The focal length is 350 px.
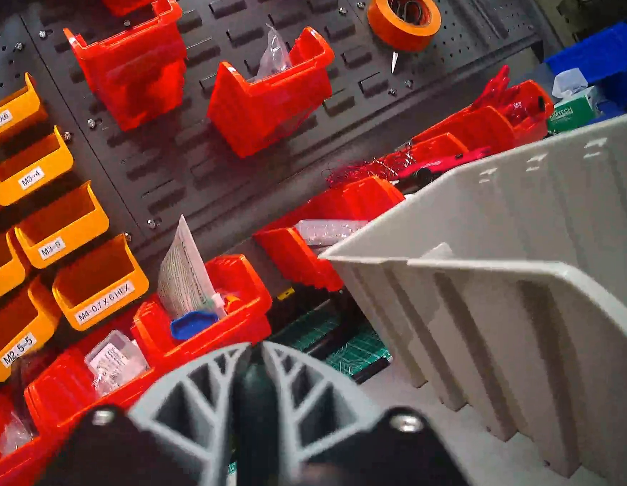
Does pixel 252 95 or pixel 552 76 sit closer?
pixel 252 95

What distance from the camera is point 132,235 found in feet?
1.33

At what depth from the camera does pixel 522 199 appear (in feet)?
0.83

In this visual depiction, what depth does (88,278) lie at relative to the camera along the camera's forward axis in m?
0.36

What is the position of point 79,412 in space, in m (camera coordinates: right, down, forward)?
(-0.176, 0.131, 0.225)

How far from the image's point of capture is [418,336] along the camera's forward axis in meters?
0.20

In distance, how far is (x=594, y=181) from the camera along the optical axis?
0.20 meters

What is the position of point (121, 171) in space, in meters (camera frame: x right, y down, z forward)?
(-0.240, -0.093, 0.405)

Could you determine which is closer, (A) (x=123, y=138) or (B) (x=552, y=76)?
(A) (x=123, y=138)

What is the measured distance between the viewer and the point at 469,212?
302 millimetres

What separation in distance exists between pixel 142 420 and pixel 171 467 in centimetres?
1.8

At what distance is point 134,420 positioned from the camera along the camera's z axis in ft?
0.24

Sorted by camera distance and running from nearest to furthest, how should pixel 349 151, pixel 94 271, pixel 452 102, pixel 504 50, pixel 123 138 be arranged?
pixel 94 271 < pixel 123 138 < pixel 349 151 < pixel 452 102 < pixel 504 50

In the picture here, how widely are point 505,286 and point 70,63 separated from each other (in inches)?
20.73

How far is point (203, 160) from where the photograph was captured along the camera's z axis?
0.45 m

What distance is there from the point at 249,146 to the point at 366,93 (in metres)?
0.24

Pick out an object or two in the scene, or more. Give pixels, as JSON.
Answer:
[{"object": "green pliers", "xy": [253, 389]}]

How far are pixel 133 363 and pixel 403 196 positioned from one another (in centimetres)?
30.5
